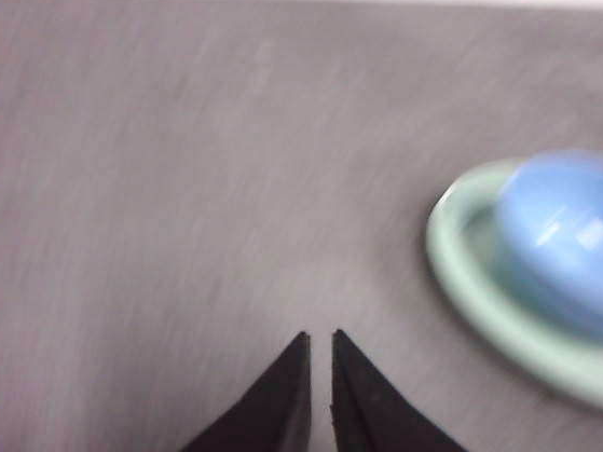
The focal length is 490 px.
line length the blue bowl at pixel (584, 244) to the spot at pixel (435, 324): 137 millimetres
viewer distance to the spot at pixel (41, 57): 456 millimetres
the spot at pixel (435, 324) depth: 277 millimetres
